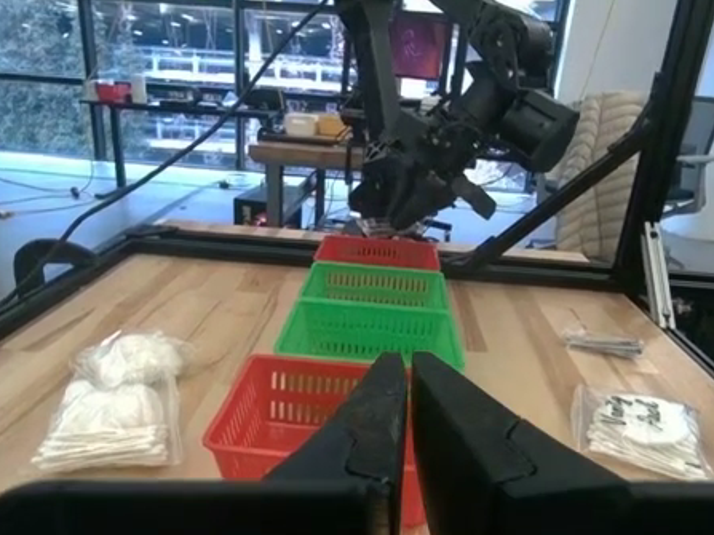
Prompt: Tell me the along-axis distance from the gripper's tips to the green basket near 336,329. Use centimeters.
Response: 37.1

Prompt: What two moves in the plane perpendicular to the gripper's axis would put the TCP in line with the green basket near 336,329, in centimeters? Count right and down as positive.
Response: -4.1, 16.2

